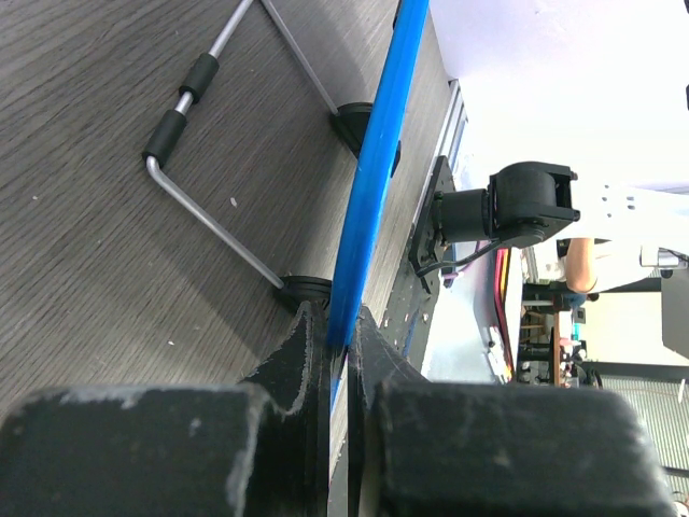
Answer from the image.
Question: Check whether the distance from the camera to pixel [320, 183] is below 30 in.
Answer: Yes

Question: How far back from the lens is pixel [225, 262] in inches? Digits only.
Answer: 8.9

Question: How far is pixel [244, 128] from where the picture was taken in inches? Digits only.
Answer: 9.7

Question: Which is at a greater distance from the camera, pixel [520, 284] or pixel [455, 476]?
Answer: pixel [520, 284]

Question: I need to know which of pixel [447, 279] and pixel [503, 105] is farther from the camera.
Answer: pixel [503, 105]

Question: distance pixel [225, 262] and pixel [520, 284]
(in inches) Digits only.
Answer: 35.8

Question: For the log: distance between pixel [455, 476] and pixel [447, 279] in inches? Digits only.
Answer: 21.7

